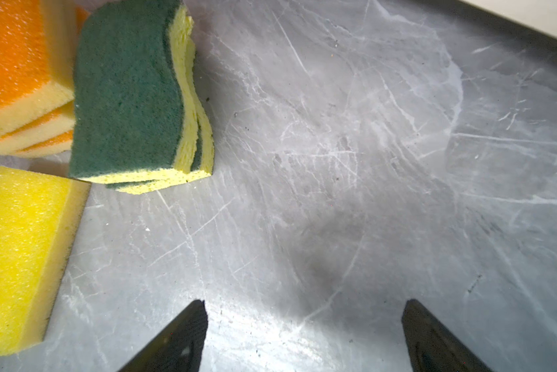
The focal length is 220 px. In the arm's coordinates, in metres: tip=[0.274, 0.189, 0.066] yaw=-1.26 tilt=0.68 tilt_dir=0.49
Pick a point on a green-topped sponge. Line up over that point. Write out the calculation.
Green-topped sponge: pixel (140, 114)
Where the gripper would land: (317, 283)
Offset right in the picture ≈ -0.095 m
Offset up in the picture ≈ 0.094 m
Picture right, in the arm's axes = (cos(yaw), sin(yaw)) = (cos(-1.26), sin(-1.26)) = (0.306, -0.952)
Picture up, in the arm's axes = (-sin(yaw), cos(yaw)) = (0.952, 0.306)
Move = offset right × picture right + offset up × picture up = -0.095 × (0.306, -0.952) + 0.094 × (0.952, 0.306) = (0.060, 0.119) m
Goal = tip + move = (0.274, 0.189) + (0.060, 0.119) = (0.334, 0.308) m
Distance to move = √(0.060² + 0.119²) = 0.133 m
Already lined up (within 0.02 m)? 0.133 ≥ 0.02, so no
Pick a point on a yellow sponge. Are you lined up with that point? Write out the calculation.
Yellow sponge: pixel (44, 224)
Where the gripper would land: (317, 283)
Offset right in the picture ≈ -0.198 m
Offset up in the picture ≈ 0.037 m
Picture right, in the arm's axes = (cos(yaw), sin(yaw)) = (cos(-1.26), sin(-1.26)) = (0.306, -0.952)
Picture up, in the arm's axes = (-sin(yaw), cos(yaw)) = (0.952, 0.306)
Move = offset right × picture right + offset up × picture up = -0.198 × (0.306, -0.952) + 0.037 × (0.952, 0.306) = (-0.025, 0.200) m
Goal = tip + move = (0.274, 0.189) + (-0.025, 0.200) = (0.249, 0.389) m
Distance to move = √((-0.025)² + 0.200²) = 0.202 m
Lined up (within 0.02 m)? 0.202 ≥ 0.02, so no
